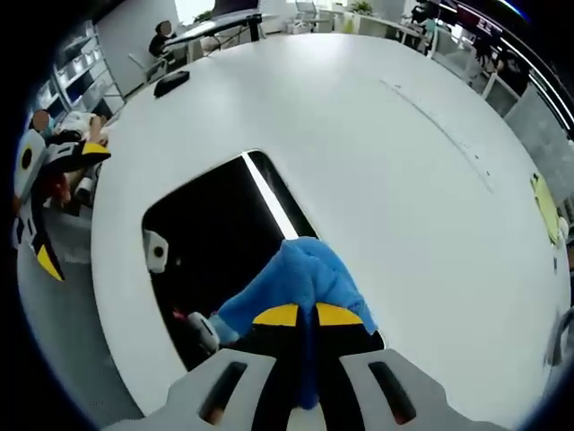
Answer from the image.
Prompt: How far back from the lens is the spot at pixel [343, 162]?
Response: approx. 7.3 in

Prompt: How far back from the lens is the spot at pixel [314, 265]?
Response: approx. 4.8 in

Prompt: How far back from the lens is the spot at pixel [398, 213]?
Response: approx. 6.4 in

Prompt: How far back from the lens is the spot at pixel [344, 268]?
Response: approx. 5.1 in

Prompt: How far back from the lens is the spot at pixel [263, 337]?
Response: approx. 2.8 in

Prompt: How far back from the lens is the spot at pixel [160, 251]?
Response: approx. 5.7 in

